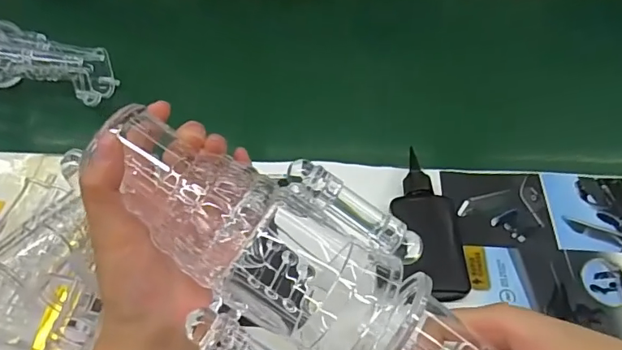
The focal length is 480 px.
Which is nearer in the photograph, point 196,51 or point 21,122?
point 21,122

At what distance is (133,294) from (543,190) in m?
0.38

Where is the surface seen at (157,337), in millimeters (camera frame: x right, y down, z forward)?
(-82, 87, 254)

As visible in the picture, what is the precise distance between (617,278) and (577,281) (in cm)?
3.3

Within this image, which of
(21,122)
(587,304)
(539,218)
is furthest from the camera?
(21,122)

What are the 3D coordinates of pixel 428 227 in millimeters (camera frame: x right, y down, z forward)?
(102, 46, 419)

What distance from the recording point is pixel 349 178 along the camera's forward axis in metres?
0.45

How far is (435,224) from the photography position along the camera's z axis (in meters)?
0.42

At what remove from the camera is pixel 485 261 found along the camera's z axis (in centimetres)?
41.5

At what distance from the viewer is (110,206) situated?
23.4 centimetres

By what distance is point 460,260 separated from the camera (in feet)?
1.31

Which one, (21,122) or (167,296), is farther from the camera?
(21,122)

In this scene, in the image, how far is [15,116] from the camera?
1.938 feet

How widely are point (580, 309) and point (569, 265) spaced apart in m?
0.04

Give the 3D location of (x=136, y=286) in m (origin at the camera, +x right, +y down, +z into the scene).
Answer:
(-0.090, 0.058, 0.245)

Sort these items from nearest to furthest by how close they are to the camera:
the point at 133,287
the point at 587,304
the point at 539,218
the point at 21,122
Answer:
the point at 133,287 < the point at 587,304 < the point at 539,218 < the point at 21,122

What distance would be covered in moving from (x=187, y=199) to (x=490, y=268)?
283mm

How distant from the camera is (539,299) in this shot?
396mm

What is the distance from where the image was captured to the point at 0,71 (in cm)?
53.3

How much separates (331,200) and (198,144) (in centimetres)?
8.7

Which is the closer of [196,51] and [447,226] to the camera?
[447,226]

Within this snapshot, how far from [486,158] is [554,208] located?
52.9 cm

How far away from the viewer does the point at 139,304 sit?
24.7cm
